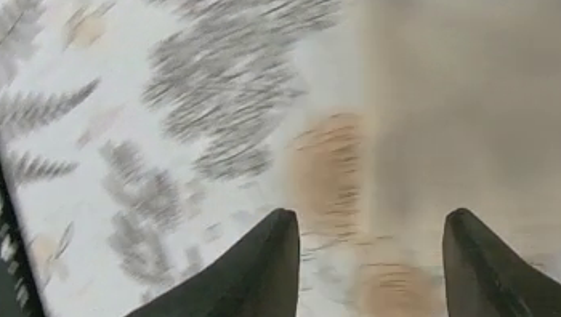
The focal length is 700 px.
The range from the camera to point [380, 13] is 19.5 centimetres.
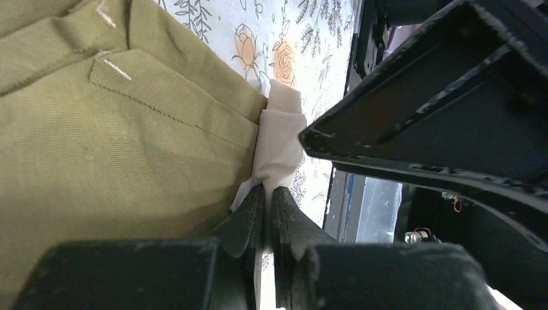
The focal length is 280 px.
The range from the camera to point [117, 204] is 8.5 centimetres.
